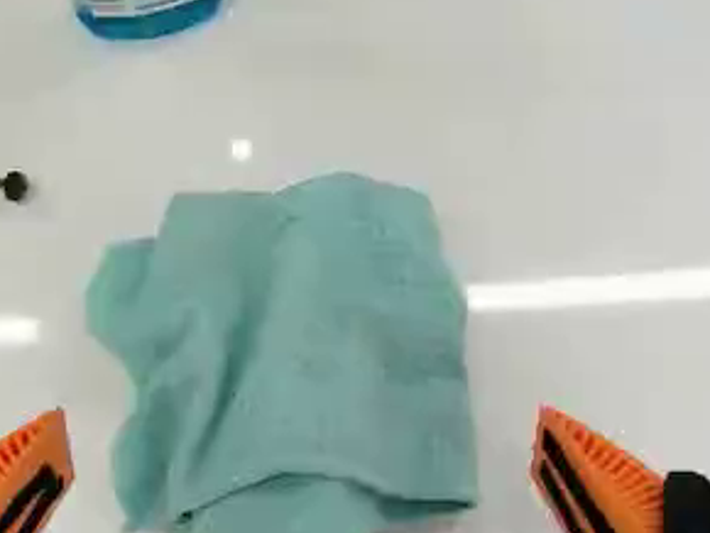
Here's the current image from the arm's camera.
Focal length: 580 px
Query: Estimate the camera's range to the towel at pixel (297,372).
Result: 0.247 meters.
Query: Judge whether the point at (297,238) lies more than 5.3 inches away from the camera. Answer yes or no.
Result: Yes.
